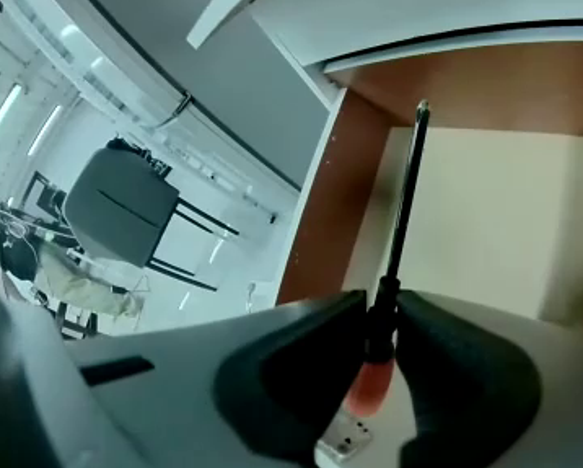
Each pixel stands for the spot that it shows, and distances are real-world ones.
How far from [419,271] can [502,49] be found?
0.231m

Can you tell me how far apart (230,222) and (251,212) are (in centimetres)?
21.8

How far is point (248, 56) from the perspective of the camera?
0.507 metres

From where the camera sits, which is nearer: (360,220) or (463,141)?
(463,141)

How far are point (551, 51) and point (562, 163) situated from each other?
0.131 m

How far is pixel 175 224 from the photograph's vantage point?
2135 millimetres

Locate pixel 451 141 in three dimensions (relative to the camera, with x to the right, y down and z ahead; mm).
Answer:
(183, -103, 229)

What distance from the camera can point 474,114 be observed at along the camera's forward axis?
0.180 meters

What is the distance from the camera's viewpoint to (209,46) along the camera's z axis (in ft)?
1.537

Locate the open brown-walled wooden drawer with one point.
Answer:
[315,220]

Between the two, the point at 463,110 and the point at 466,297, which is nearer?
the point at 463,110

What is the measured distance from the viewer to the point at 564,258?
0.447 ft

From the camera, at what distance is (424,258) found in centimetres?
24.9

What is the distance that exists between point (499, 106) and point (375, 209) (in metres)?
0.193

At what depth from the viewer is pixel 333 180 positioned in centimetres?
27.4

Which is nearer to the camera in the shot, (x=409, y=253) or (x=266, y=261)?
(x=409, y=253)

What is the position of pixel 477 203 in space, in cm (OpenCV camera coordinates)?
(18.8, -2.4, 20.4)

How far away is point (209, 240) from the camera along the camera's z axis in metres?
1.819
